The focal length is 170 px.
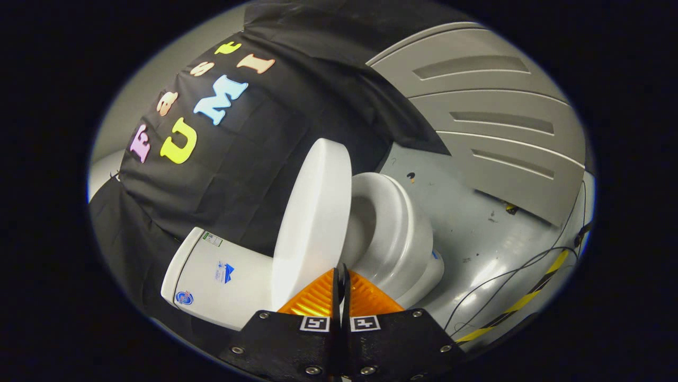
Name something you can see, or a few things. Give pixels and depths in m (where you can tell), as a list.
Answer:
- seat [394, 228]
- tank [222, 276]: 0.328 m
- grey panelled wall [498, 116]
- black cloth [254, 159]: 1.073 m
- yellow-and-black striped tape [529, 297]

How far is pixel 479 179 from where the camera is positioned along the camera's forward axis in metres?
0.409

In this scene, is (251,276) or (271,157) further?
(271,157)

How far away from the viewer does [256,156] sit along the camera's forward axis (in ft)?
3.511

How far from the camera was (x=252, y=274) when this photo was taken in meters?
0.416

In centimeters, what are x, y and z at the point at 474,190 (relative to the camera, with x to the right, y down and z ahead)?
(58.1, -1.7, 59.5)

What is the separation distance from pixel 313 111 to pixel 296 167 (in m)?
0.497

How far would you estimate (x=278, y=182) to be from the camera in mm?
1173

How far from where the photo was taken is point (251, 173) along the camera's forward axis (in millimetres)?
1092

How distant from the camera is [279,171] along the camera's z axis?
1152 mm

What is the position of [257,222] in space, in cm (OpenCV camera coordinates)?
(-67.2, 25.8, 118.7)

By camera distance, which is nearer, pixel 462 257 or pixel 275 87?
pixel 462 257

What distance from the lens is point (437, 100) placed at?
0.798 feet

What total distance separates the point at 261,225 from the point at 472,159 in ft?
4.467

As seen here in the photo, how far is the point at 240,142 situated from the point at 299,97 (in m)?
0.570

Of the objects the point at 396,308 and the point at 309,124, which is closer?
the point at 396,308

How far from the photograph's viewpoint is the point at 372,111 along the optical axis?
45.83 inches

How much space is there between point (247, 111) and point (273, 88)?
27.2 cm
